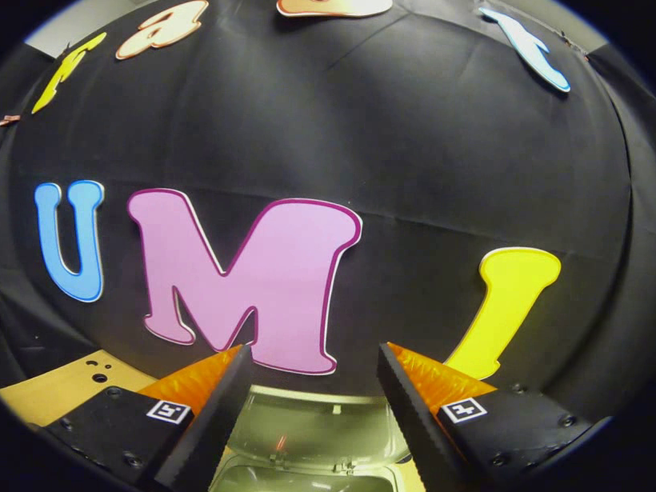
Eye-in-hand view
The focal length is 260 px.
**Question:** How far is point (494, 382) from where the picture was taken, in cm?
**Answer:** ~35 centimetres

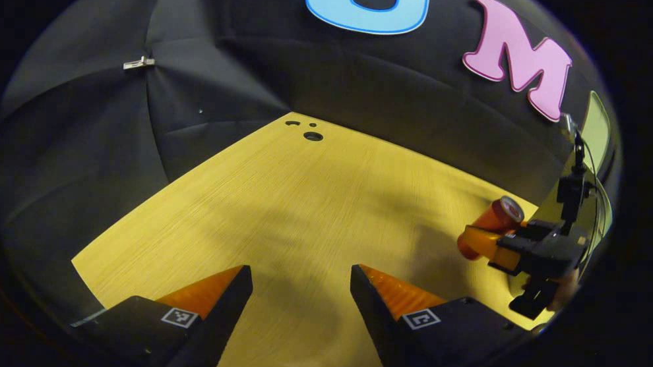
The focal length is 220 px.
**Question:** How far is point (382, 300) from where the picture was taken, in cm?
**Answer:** ~10 centimetres

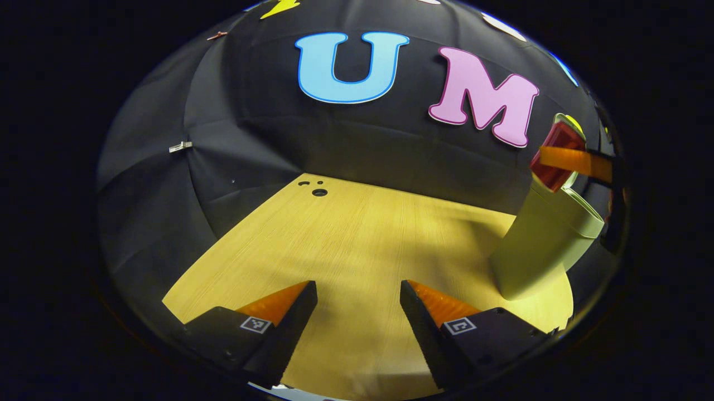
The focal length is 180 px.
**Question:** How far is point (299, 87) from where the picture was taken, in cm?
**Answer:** ~41 centimetres

